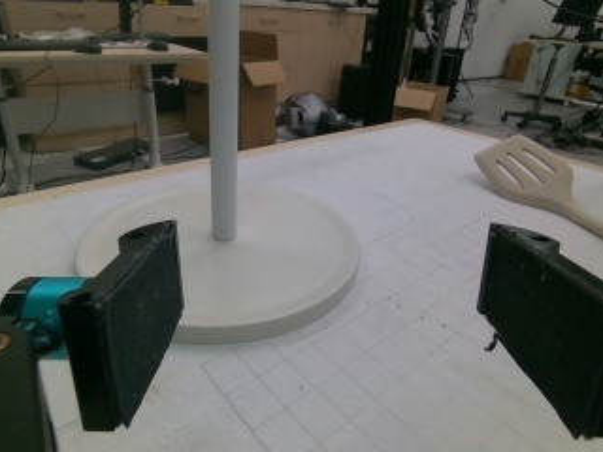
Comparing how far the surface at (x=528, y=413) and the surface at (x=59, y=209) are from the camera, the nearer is the surface at (x=528, y=413).
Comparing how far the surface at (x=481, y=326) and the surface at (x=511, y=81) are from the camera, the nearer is the surface at (x=481, y=326).
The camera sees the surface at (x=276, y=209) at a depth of 36 cm.
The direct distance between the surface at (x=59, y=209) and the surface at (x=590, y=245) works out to 48 cm.
